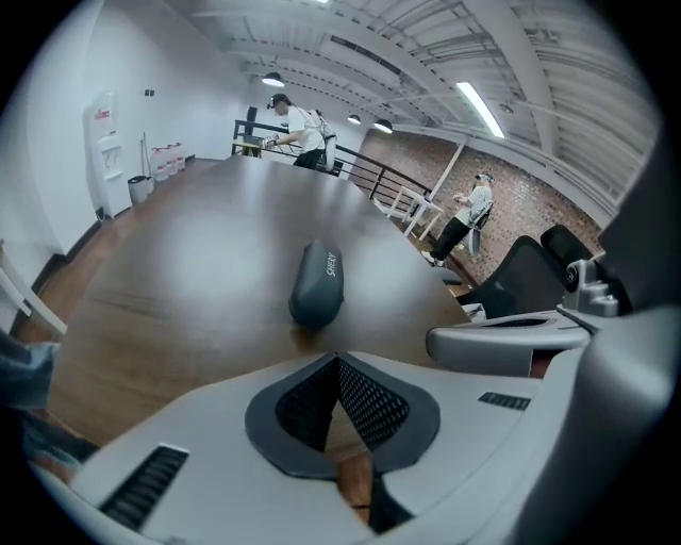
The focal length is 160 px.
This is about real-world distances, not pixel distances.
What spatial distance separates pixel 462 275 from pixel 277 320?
12.161 feet

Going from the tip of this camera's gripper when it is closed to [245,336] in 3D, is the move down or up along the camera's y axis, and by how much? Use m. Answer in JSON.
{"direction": "down", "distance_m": 0.027}

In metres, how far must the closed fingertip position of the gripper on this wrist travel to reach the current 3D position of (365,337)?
0.126

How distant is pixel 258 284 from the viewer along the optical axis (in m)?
0.221

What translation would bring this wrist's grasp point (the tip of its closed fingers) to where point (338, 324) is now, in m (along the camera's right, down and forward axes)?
(-0.005, 0.028, 0.114)

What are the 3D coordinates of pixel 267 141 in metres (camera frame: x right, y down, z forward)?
(-0.769, -1.409, 1.445)

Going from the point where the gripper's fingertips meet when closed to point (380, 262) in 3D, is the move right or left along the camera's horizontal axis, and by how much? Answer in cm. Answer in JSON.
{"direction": "right", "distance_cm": 9.9}

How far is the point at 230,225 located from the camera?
291mm

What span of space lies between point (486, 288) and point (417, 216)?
7.515 feet

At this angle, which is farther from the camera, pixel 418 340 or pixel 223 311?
pixel 418 340

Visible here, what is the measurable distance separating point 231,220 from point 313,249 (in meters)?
0.210

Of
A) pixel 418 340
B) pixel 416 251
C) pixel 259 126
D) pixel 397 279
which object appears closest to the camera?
pixel 418 340

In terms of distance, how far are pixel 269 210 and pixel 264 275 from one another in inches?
8.94

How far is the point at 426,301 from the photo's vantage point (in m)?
0.336

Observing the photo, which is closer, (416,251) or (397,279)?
(397,279)

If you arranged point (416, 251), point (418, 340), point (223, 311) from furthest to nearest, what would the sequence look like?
1. point (416, 251)
2. point (418, 340)
3. point (223, 311)

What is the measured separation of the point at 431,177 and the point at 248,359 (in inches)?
187.55

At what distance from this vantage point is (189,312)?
0.498ft

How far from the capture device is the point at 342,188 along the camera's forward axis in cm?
80.8

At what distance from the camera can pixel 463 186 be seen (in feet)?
8.931

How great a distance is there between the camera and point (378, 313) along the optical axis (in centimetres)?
26.3

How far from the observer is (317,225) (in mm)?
412

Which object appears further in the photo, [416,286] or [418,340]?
[416,286]

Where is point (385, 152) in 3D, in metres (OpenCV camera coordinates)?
(1.757, -4.113, 4.944)

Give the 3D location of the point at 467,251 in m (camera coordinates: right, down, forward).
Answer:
(2.642, -0.314, 2.727)

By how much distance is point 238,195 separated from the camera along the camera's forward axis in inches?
15.47

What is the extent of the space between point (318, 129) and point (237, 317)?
2.189 m
